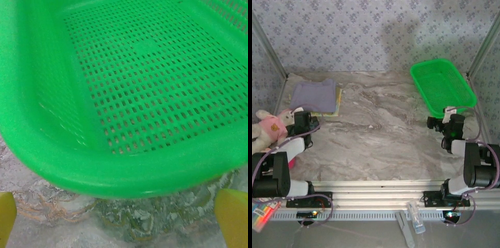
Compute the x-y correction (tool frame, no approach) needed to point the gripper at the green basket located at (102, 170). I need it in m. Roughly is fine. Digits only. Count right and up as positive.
(0.00, 0.03)
